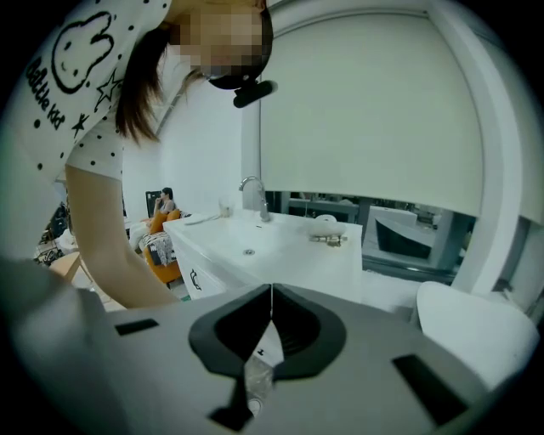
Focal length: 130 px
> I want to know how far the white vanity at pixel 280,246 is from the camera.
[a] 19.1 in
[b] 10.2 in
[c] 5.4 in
a
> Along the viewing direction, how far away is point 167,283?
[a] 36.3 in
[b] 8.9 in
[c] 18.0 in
a
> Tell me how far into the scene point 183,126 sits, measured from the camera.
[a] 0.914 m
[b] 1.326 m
b
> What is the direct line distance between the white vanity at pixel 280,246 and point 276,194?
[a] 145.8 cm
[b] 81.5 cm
b
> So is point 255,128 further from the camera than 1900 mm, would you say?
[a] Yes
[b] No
b
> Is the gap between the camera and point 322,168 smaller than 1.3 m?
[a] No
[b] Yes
b
